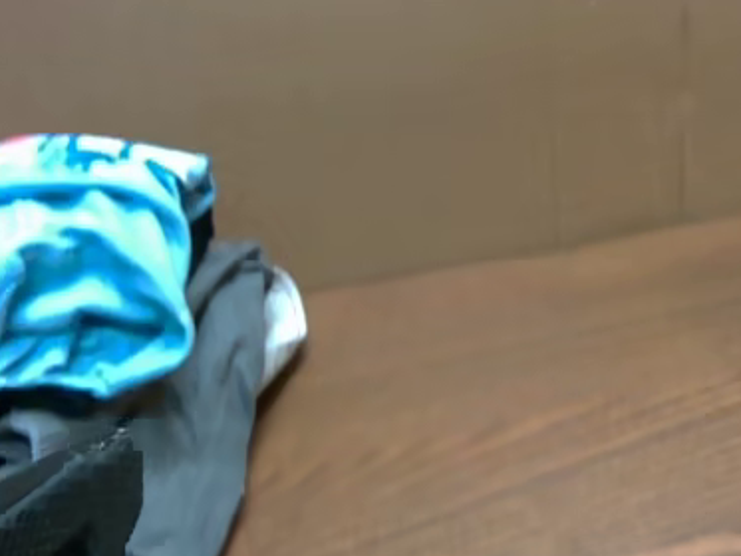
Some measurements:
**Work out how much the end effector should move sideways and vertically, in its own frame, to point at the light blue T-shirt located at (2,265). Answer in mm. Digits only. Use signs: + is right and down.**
[-198, 63]

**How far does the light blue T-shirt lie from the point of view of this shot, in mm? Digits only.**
282

